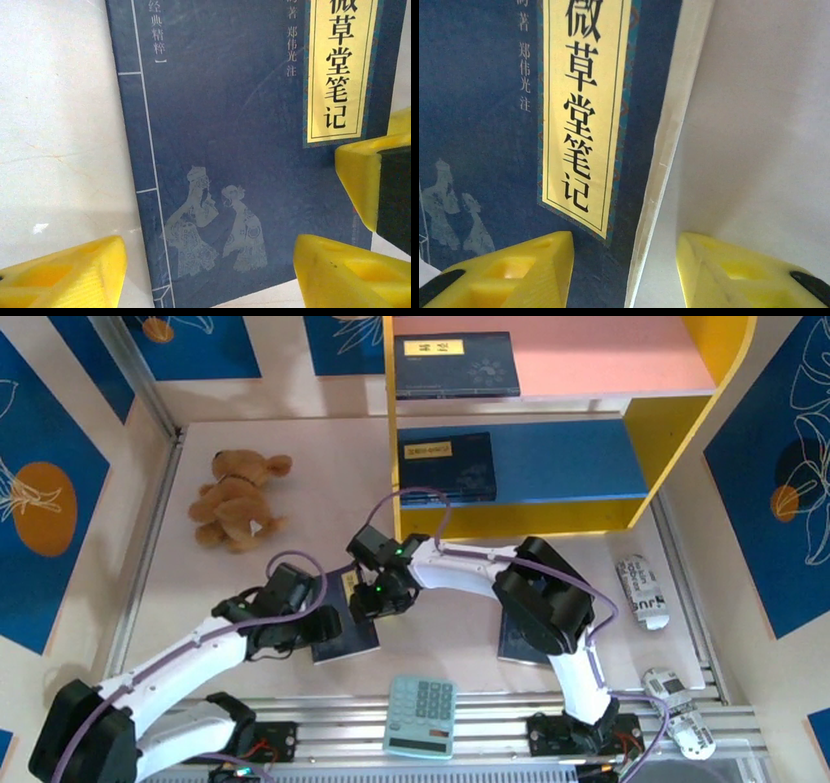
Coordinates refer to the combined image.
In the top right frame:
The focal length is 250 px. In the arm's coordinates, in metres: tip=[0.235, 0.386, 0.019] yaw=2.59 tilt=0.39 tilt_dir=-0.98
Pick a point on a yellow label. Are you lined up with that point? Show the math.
Yellow label: pixel (586, 109)
Where the gripper would land: (626, 243)
Error right in the image ≈ -0.011 m
Error up in the image ≈ 0.050 m
Image right, in the arm's axes = (cos(yaw), sin(yaw)) = (cos(2.59), sin(2.59)) = (-0.852, 0.524)
Image up, in the arm's axes = (-sin(yaw), cos(yaw)) = (-0.524, -0.852)
Move = error right · image right + error up · image up = -0.011 · (-0.852, 0.524) + 0.050 · (-0.524, -0.852) = (-0.017, -0.048) m
Target = tip + move = (0.235, 0.386) + (-0.017, -0.048) = (0.218, 0.338) m
Length of the move = √((-0.017)² + (-0.048)²) = 0.051 m
Lined up (within 0.02 m)? 0.051 ≥ 0.02, so no
